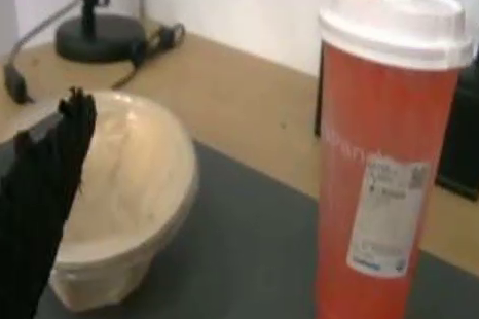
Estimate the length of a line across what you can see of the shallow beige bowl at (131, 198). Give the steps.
True size ≈ 16.3 cm
Opposite edges: (108, 304), (153, 102)
Apparent size = √((153 − 108)² + (304 − 102)²) = 207 px
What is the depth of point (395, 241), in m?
0.293
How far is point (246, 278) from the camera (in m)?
0.403
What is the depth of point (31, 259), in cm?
9.1
